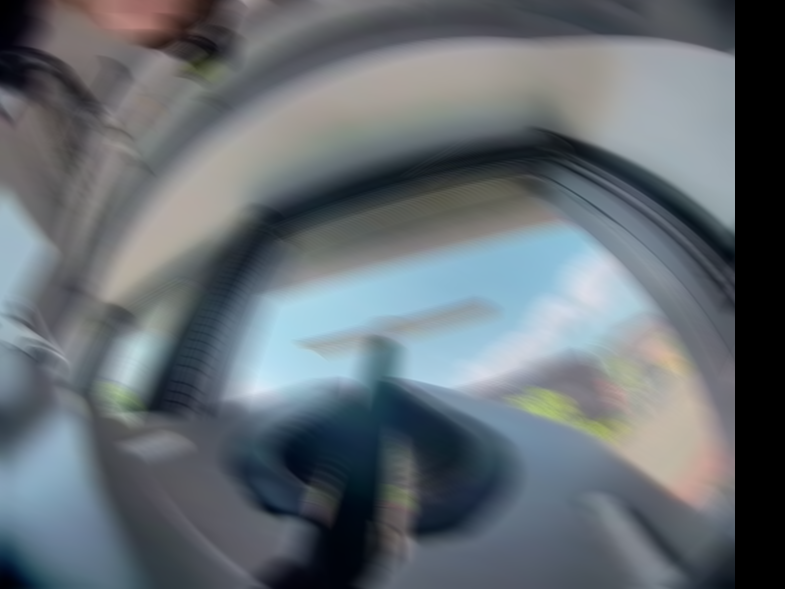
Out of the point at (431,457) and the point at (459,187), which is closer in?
point at (431,457)

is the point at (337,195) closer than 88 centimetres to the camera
yes

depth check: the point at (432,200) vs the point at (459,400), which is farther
point at (432,200)

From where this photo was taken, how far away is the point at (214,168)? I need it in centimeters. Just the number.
43.2

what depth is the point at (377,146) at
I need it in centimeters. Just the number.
42.3

